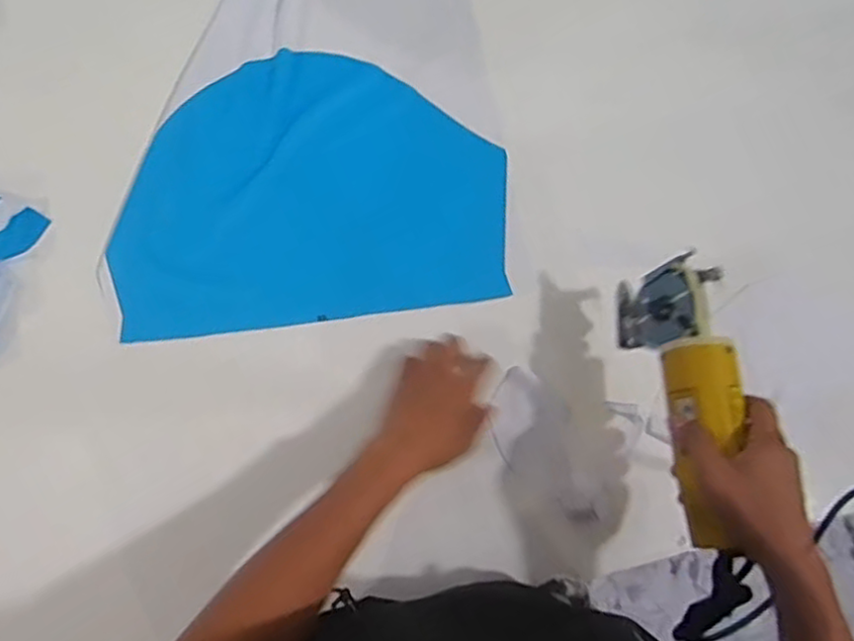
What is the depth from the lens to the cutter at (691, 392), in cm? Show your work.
Opposite edges: (668, 259), (723, 551)
Real size across the line of sight ≈ 25.5 cm
Size in pixels = sqrt((723 - 668)^2 + (551 - 259)^2) = 297 px
Focal length ≈ 680 px
Distance from the camera = focal length * real size / size in pixels = 680 * 25.5 / 297 = 58.4 cm
